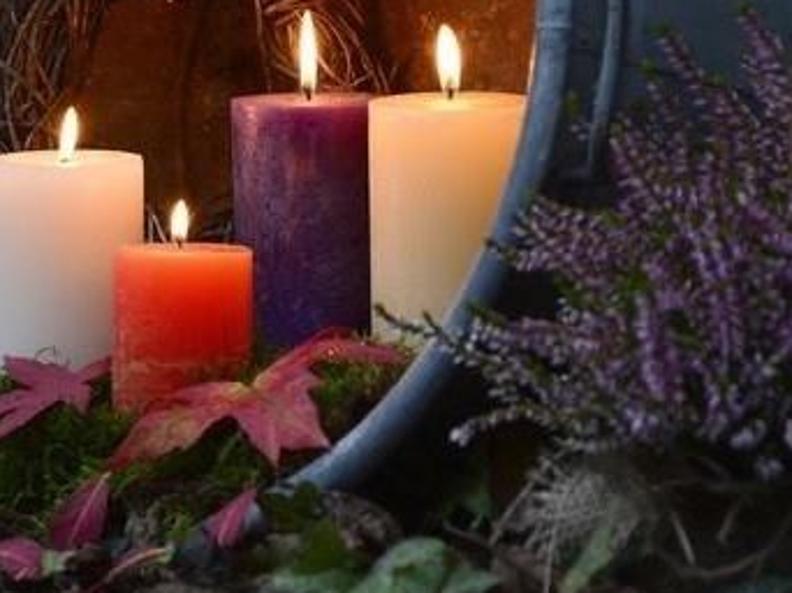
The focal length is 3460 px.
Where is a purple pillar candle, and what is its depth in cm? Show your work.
Location: (304, 209)
Opposite edges: (295, 93), (311, 334)
Apparent size = sqrt((311 - 295)**2 + (334 - 93)**2) = 242 px
True size ~ 12.0 cm
Distance from the camera = focal length * true size / apparent size = 3460 * 12.0 / 242 = 171.6 cm
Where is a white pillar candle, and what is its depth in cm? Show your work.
Location: (436, 186)
Opposite edges: (406, 318), (455, 38)
Apparent size = sqrt((455 - 406)**2 + (318 - 38)**2) = 284 px
True size ~ 13.3 cm
Distance from the camera = focal length * true size / apparent size = 3460 * 13.3 / 284 = 162.0 cm
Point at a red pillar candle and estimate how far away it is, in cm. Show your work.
Location: (177, 313)
Opposite edges: (135, 406), (211, 244)
Apparent size = sqrt((211 - 135)**2 + (406 - 244)**2) = 179 px
True size ~ 8.4 cm
Distance from the camera = focal length * true size / apparent size = 3460 * 8.4 / 179 = 162.4 cm
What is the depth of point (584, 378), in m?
1.385
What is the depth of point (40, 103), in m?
1.837
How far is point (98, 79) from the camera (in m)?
1.894
